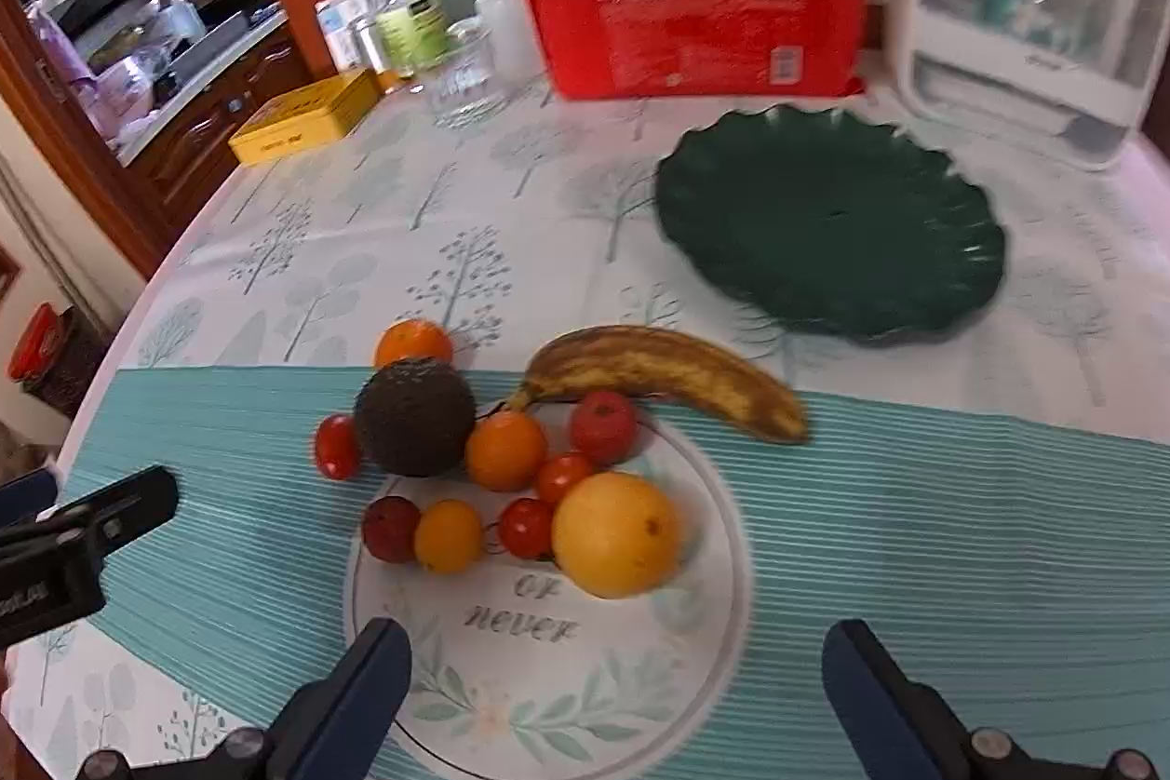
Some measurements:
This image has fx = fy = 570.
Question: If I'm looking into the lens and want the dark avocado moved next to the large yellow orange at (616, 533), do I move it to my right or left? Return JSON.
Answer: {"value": "left"}

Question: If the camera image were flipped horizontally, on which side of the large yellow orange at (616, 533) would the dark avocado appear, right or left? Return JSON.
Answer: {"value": "right"}

